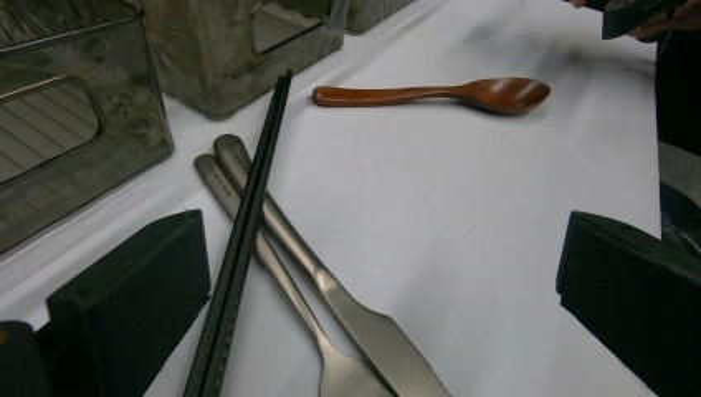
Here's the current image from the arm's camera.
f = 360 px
Q1. how much deeper in the frame is the point at 138,215 than the point at 83,296
[A] 11.9 centimeters [B] 8.1 centimeters [C] 17.6 centimeters
A1. A

Q2. Tell me the distance between the camera and the point at 86,126.
[A] 30.5 centimeters [B] 20.5 centimeters [C] 45.4 centimeters [D] 67.5 centimeters
A2. B

Q3. Does the point at 392,194 sit beyond the 10 centimeters mark from the camera?
[A] Yes [B] No
A3. A

Q4. What's the camera depth reading for the point at 88,149?
[A] 33.2 centimeters [B] 15.8 centimeters
A4. B

Q5. How far off is the point at 486,325 from whoever took this picture?
[A] 15.6 centimeters [B] 33.3 centimeters
A5. A

Q6. How far does the camera sit from the point at 169,101?
[A] 12.0 centimeters [B] 3.1 centimeters [C] 6.1 centimeters [D] 23.5 centimeters
A6. D

Q7. Could you work out the distance between the point at 169,101 and the point at 486,325?
[A] 22.8 centimeters [B] 44.7 centimeters [C] 170.8 centimeters [D] 87.4 centimeters
A7. A

